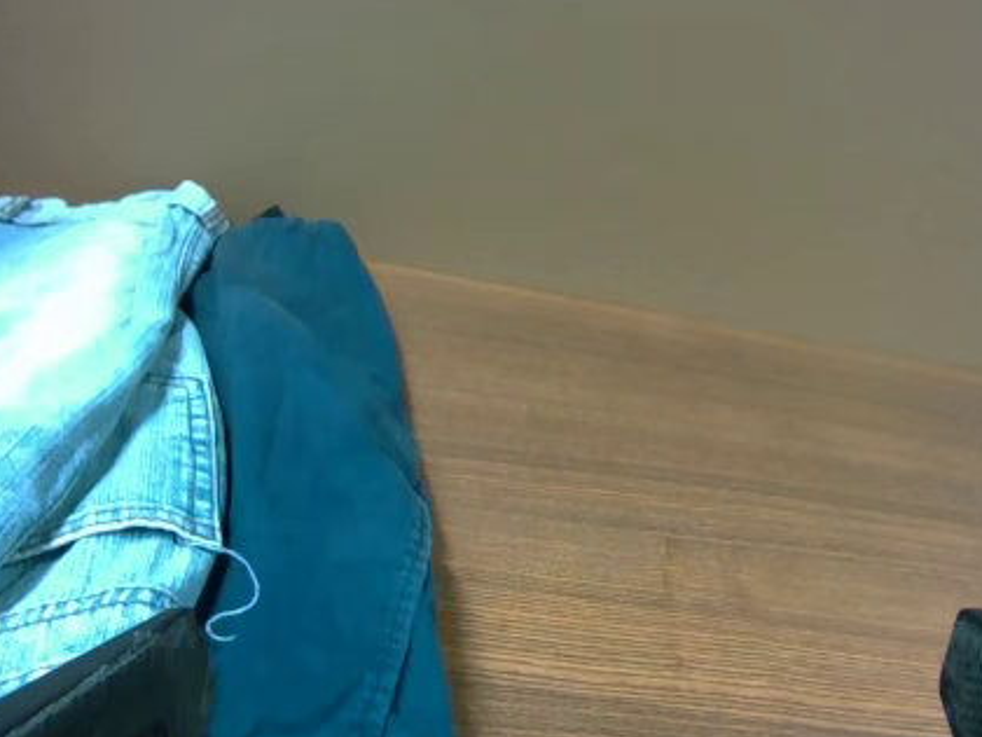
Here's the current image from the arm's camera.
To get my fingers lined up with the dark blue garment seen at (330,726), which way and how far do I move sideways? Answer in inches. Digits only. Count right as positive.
-2.8
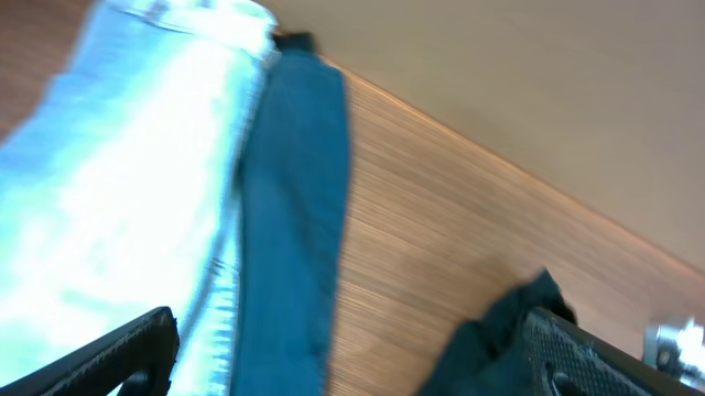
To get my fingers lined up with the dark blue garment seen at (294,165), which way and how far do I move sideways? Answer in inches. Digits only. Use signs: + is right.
-2.3
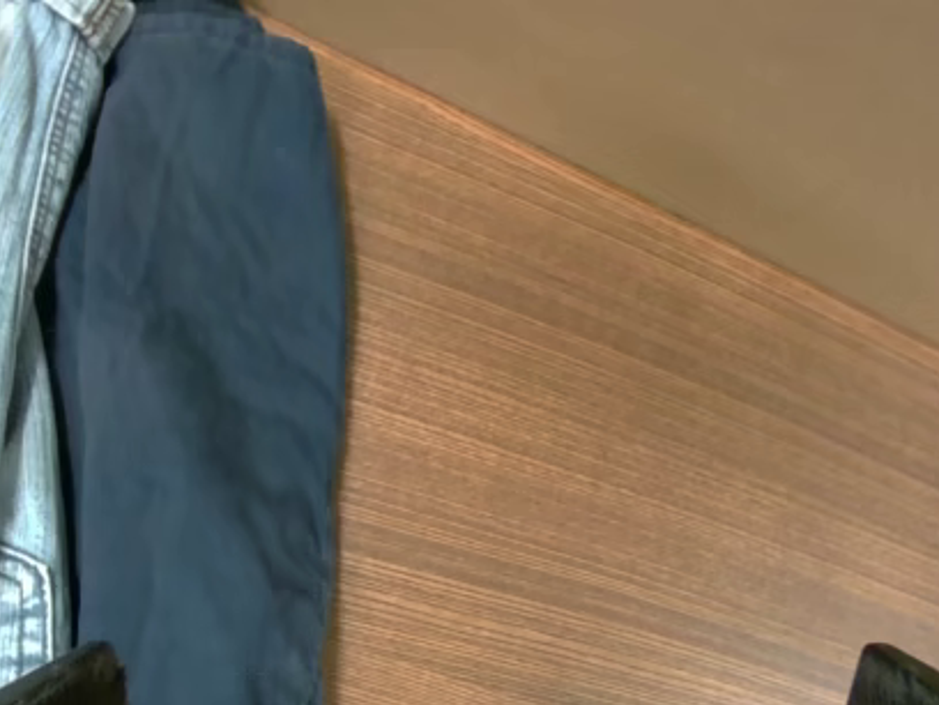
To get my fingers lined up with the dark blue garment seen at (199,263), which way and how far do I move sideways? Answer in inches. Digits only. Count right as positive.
-4.7
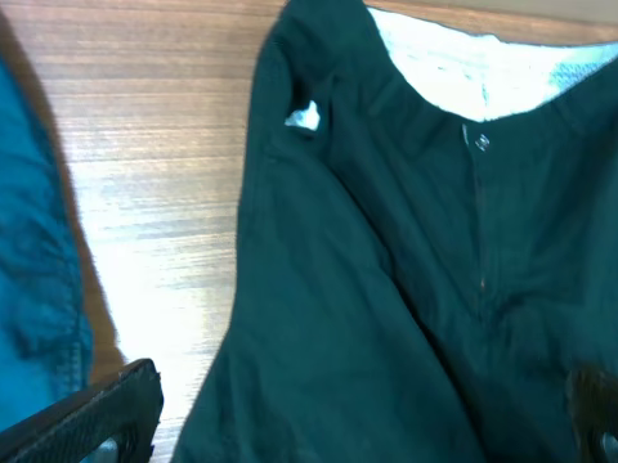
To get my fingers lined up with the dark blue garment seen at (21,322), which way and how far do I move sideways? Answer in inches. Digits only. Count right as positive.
-8.4
